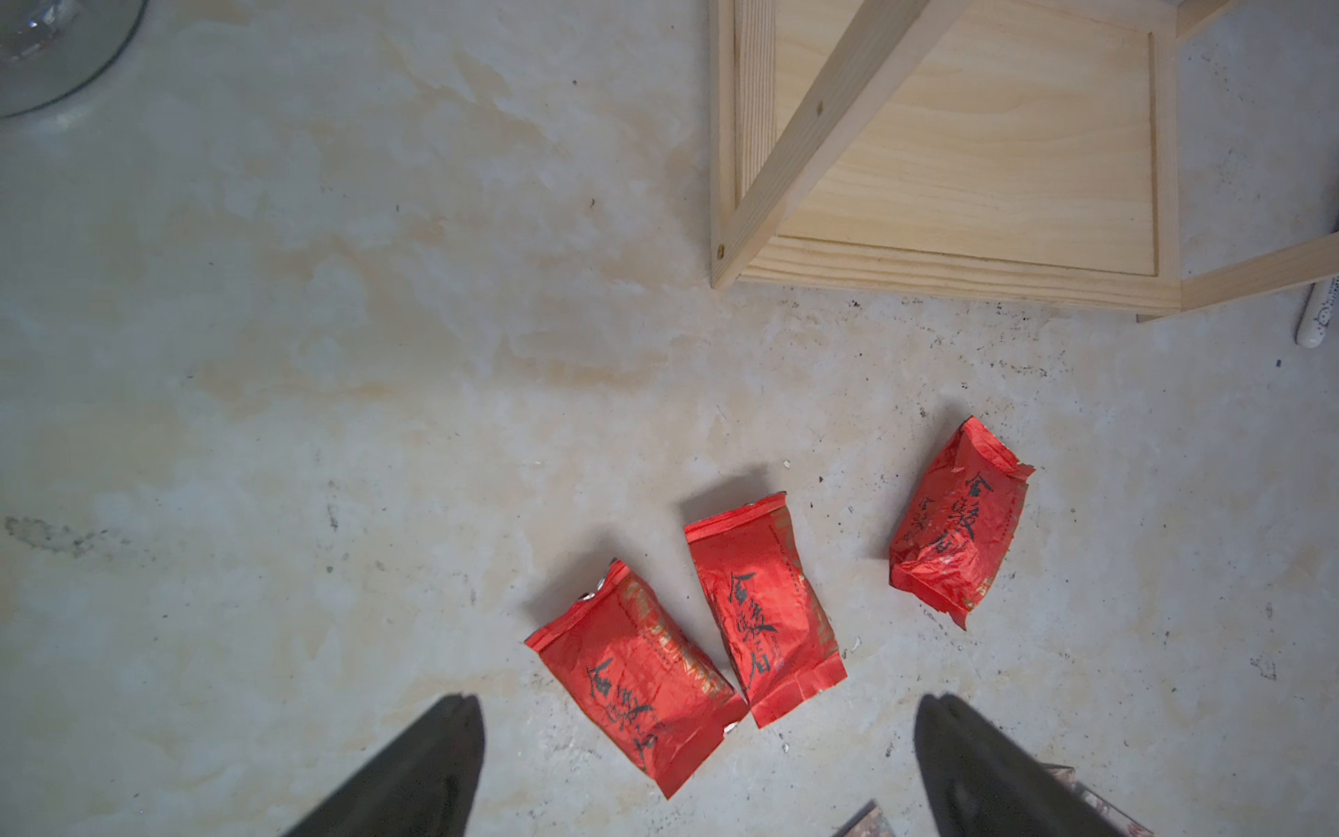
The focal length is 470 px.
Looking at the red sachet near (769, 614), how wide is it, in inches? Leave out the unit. 1.9
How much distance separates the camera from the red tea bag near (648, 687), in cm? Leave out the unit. 20.9
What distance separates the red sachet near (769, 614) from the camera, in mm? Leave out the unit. 229
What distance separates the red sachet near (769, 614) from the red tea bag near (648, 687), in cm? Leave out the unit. 6.5
